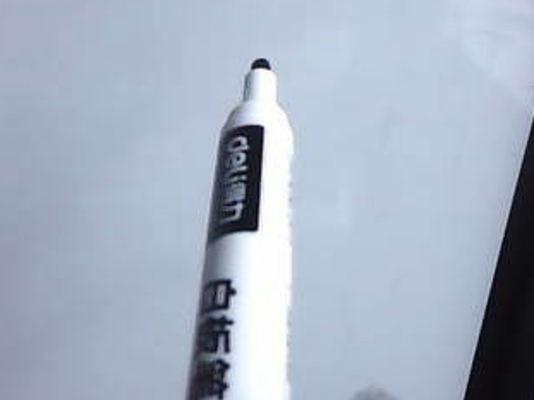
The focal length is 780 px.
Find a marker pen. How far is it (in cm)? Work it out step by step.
Location: (236, 393)
Edges: (199, 303), (288, 314)
Size in the image = sqrt((288 - 199)^2 + (314 - 303)^2) = 90 px
True size: about 1.3 cm
Depth = focal length * true size / size in the image = 780 * 1.3 / 90 = 11.3 cm
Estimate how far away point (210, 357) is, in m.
0.108
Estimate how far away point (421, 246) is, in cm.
44.3
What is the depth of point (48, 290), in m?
0.459
